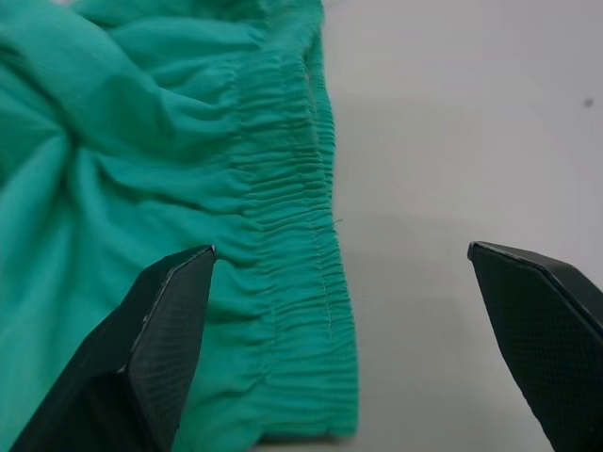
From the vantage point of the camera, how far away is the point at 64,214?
0.12 m

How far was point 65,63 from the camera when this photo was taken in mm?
119

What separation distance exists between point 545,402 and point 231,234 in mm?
87

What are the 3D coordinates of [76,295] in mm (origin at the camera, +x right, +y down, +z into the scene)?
(-66, 21, 108)

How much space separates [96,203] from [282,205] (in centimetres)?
6.3

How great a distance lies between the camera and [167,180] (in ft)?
0.41

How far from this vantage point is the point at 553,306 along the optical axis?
0.221 feet

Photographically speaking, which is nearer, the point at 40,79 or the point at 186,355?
the point at 186,355

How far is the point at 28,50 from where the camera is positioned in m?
0.12

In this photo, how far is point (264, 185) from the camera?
0.376 feet

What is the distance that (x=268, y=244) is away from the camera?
118 millimetres

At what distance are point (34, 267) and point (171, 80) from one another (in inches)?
3.04

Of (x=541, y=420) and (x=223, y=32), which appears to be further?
(x=223, y=32)

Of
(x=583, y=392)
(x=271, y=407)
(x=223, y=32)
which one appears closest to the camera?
(x=583, y=392)

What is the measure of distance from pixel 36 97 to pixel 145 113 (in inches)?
1.52

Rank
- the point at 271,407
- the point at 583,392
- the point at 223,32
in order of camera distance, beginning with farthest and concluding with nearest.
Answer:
the point at 223,32
the point at 271,407
the point at 583,392

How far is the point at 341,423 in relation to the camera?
0.315ft

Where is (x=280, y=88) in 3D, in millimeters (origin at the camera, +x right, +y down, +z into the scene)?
(-7, -45, 121)

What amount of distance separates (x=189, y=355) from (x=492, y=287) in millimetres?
72

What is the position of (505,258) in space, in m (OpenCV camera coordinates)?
(0.046, 0.008, 0.084)

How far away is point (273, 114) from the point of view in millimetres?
119

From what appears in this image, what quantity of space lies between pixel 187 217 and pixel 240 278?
0.085ft

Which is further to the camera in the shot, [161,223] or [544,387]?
[161,223]
